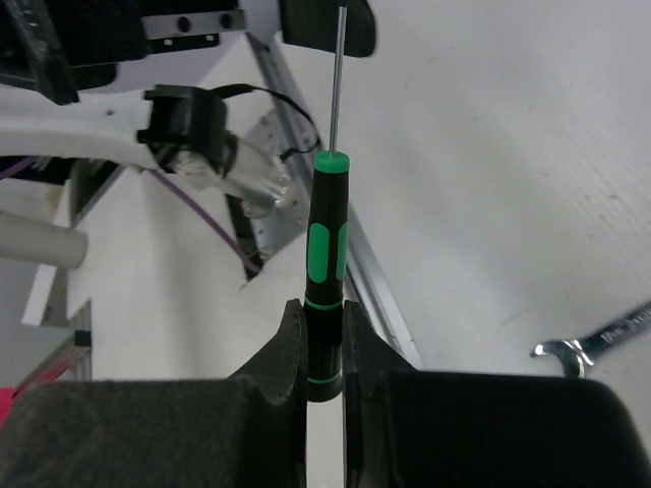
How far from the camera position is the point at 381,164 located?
41.6 centimetres

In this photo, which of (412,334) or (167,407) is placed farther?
(412,334)

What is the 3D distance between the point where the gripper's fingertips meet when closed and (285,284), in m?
0.305

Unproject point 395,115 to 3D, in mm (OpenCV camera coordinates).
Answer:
(68, -139, 421)

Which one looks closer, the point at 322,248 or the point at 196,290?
the point at 322,248

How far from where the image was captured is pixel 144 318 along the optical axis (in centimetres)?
61.5

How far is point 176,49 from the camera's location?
0.188 metres

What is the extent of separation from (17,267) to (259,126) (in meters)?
1.007

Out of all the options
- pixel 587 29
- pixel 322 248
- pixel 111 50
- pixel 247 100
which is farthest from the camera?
pixel 247 100

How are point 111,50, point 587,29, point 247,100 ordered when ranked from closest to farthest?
point 111,50 → point 587,29 → point 247,100

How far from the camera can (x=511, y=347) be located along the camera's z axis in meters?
0.299

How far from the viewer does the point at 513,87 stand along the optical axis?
0.349 meters

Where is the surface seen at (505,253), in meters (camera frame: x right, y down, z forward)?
(0.140, 0.006, 0.319)

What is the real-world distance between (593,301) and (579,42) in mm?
212

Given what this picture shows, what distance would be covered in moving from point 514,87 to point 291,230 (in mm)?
263

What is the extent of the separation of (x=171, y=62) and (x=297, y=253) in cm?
42.8

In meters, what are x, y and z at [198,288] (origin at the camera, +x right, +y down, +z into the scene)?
(-0.181, 0.057, 0.548)

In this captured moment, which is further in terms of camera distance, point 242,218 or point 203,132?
point 242,218

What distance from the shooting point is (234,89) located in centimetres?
45.3

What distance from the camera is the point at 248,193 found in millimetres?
466

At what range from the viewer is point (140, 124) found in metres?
0.369

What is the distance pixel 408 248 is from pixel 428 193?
5.5 centimetres

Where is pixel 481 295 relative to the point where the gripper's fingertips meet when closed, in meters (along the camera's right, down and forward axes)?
(0.124, 0.016, 0.173)

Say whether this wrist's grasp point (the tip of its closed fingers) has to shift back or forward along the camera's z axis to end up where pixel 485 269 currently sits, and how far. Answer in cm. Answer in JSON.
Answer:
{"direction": "forward", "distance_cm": 17.6}

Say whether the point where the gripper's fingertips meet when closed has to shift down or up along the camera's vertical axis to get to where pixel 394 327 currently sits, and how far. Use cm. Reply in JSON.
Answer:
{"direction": "down", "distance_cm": 5.0}

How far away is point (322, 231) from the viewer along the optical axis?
0.119 meters
